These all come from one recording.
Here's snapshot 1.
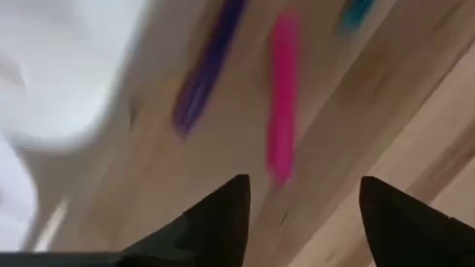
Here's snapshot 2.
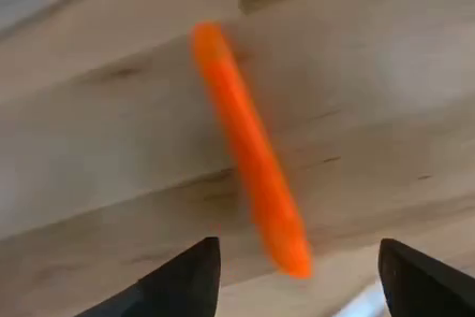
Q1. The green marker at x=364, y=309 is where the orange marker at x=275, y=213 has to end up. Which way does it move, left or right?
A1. right

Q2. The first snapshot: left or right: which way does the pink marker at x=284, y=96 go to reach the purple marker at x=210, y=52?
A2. left

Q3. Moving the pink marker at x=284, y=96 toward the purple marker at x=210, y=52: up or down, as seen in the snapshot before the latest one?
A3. up

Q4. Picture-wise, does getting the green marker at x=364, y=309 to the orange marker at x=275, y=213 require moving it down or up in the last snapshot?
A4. up

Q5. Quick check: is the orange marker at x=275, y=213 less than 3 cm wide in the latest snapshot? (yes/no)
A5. yes

